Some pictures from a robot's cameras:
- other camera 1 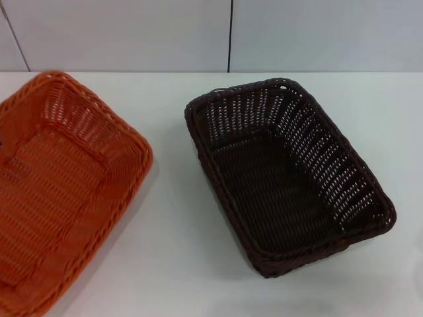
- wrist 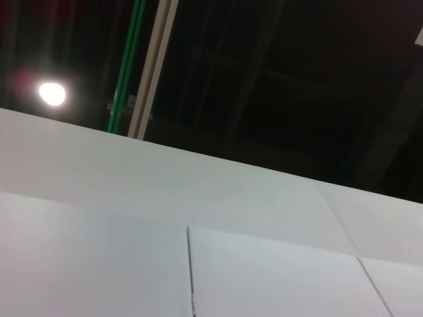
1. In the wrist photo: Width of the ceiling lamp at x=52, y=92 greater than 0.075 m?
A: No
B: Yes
B
